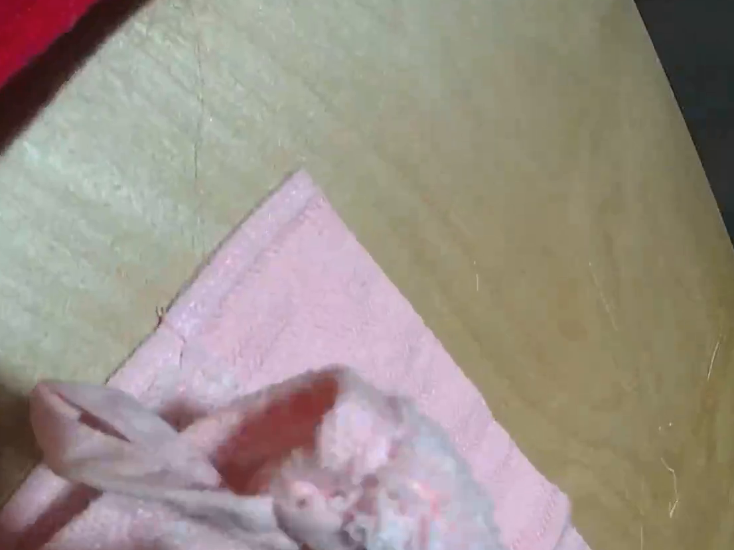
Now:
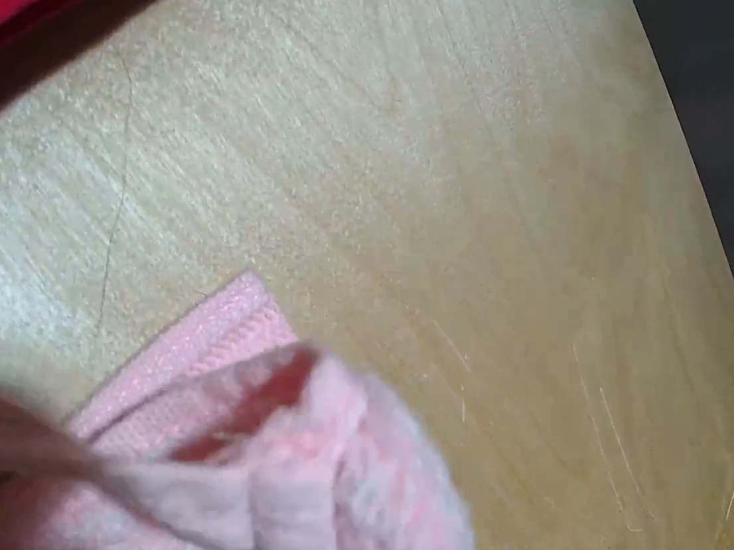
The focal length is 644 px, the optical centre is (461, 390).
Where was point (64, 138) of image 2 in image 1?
[150, 65]
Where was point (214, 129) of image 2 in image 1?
[261, 51]
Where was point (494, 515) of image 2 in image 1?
[509, 369]
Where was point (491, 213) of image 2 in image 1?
[485, 110]
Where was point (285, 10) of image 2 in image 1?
out of view
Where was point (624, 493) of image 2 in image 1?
[616, 353]
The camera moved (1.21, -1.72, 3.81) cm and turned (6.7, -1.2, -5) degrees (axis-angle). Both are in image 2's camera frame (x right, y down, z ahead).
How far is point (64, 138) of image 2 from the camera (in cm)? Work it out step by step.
Same point in image 1: (150, 65)
Lens distortion: too large to triangulate
Estimated depth ≈ 11.6 cm
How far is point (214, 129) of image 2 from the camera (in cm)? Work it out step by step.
Same point in image 1: (261, 51)
Lens distortion: too large to triangulate
Estimated depth ≈ 13.8 cm
